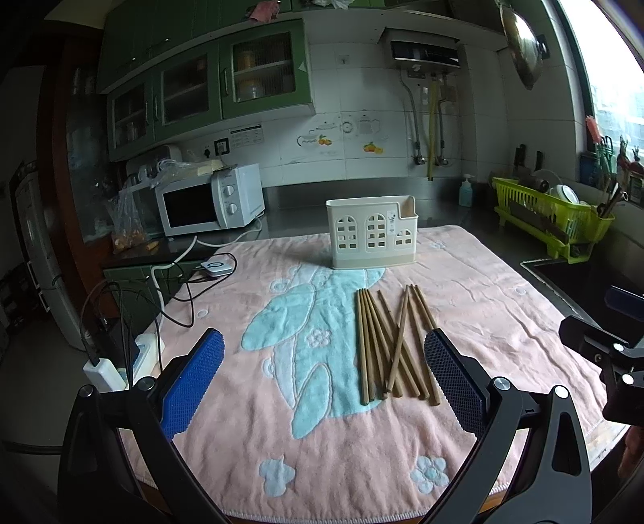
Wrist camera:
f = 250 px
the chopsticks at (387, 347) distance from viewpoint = 316 mm
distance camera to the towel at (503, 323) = 320 mm
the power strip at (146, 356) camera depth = 281 mm
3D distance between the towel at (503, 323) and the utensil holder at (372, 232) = 315 mm
